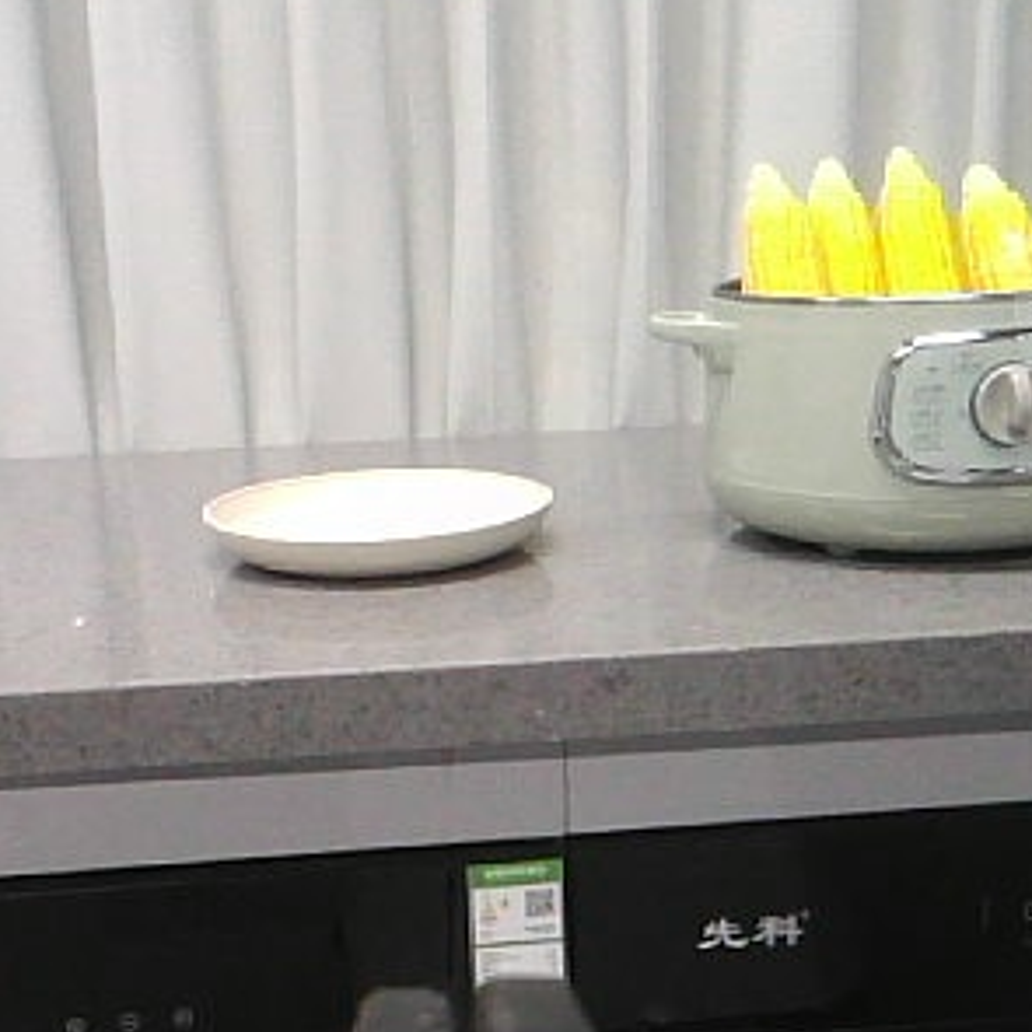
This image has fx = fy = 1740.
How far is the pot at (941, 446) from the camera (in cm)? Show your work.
Physical size ≈ 12.1 cm
Opposite edges: (933, 300), (948, 548)
Apparent size = √((948 − 933)² + (548 − 300)²) = 248 px
Distance = focal length × physical size / apparent size = 1740 × 12.1 / 248 = 84.9 cm
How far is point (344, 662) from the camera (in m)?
0.759
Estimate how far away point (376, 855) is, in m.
0.774
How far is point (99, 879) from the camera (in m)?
0.768
